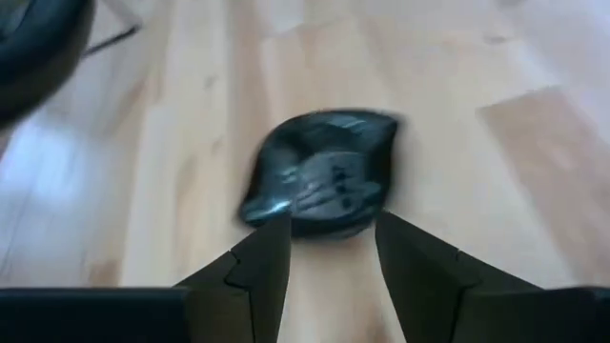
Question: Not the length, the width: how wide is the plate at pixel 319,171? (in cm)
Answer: 8.4 cm

